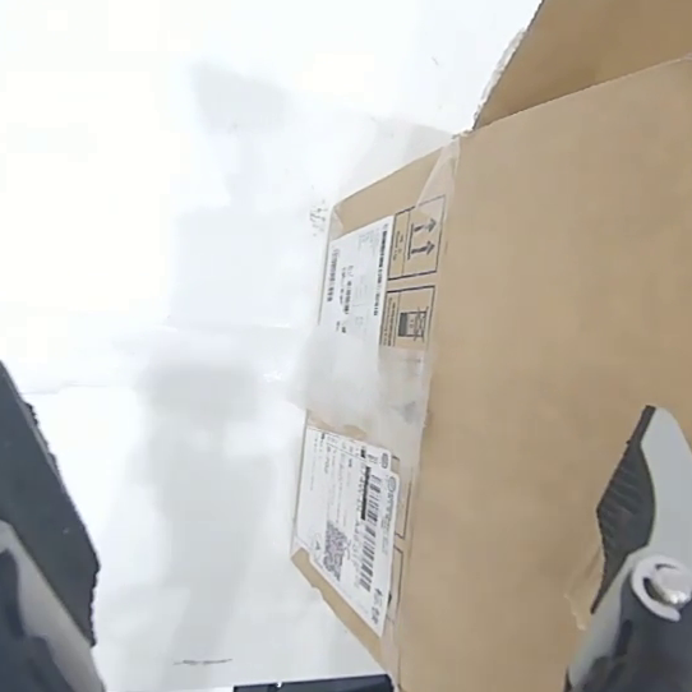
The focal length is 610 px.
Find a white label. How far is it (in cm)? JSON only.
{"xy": [356, 267], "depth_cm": 34.5}
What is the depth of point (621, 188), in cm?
17.5
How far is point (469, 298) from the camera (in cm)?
23.5
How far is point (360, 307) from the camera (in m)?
0.336
